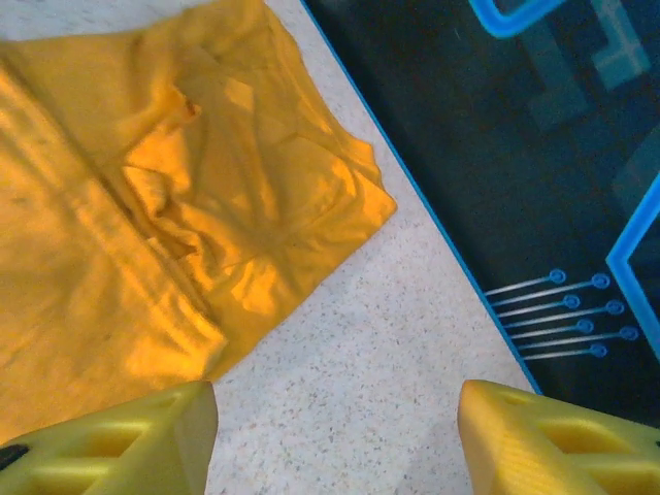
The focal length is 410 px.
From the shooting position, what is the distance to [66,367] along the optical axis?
8.62 inches

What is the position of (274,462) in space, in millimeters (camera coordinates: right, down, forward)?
(-40, 148, 281)

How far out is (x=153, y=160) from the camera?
0.867 ft

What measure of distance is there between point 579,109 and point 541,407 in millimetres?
399

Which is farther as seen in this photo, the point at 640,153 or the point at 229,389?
the point at 640,153

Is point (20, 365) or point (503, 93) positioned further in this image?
point (503, 93)

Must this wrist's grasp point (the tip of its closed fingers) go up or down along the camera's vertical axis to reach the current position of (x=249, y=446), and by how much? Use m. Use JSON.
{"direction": "down", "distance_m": 0.098}

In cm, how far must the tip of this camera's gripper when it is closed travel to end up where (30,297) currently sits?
20.8

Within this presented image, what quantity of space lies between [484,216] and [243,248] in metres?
0.315

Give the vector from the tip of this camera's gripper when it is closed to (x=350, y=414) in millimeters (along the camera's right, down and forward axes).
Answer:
(14, 100, 240)

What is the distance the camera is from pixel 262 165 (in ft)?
1.086

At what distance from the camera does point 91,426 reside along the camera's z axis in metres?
0.071

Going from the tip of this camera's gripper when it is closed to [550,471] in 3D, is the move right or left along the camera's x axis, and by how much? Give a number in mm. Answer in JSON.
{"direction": "right", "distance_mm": 30}

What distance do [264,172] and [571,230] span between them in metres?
0.337

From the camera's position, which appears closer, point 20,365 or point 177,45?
point 20,365

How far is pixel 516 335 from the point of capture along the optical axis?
54.3 centimetres

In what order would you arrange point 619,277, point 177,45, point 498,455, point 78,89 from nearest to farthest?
point 498,455 < point 78,89 < point 177,45 < point 619,277

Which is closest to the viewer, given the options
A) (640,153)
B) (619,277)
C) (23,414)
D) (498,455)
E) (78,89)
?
(498,455)

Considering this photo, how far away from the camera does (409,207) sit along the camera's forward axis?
0.468 meters

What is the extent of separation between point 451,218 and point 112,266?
0.394 m

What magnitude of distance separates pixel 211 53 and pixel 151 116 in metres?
0.085

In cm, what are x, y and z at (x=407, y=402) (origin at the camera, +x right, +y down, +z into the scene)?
(7.2, 14.2, 37.9)

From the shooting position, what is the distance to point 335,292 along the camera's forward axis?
0.361m

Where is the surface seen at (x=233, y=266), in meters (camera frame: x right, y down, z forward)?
(-0.071, 0.011, 0.293)

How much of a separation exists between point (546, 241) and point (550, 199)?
52 millimetres

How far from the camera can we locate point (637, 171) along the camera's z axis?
1.238 ft

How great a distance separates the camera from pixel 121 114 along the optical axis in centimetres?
27.5
